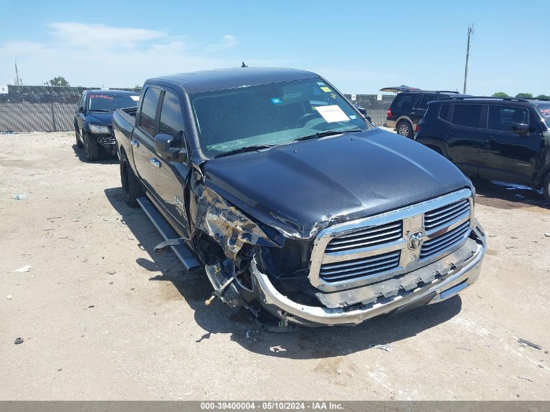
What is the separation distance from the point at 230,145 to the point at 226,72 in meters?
1.45

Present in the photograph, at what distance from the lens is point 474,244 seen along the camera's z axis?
392cm

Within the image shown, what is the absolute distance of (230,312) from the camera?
4.18 meters

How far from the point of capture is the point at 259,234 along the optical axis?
325 cm

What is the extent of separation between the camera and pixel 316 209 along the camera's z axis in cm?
315

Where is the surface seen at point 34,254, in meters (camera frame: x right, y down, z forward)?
(-2.98, 0.60, 5.77)

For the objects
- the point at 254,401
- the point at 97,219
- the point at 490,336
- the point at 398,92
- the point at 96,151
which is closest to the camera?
the point at 254,401

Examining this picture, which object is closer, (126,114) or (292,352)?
(292,352)

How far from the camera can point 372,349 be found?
360cm

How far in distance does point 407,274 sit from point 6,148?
49.3ft

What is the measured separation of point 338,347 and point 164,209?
104 inches

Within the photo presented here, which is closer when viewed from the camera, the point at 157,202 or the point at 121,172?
the point at 157,202

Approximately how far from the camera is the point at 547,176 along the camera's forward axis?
7730 mm

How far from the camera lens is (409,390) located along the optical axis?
312 centimetres

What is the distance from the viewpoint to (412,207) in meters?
3.31

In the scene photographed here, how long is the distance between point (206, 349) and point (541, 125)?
697 cm

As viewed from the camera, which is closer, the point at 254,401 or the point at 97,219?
the point at 254,401

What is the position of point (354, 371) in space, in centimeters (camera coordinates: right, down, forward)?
(57, 119, 333)

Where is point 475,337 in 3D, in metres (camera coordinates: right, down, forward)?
(1.61, 1.06, 3.73)

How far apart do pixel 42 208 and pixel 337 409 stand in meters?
6.58

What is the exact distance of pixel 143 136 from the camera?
5.82 metres

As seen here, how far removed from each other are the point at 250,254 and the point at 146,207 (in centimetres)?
333

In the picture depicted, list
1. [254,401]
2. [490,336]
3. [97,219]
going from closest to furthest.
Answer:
[254,401], [490,336], [97,219]
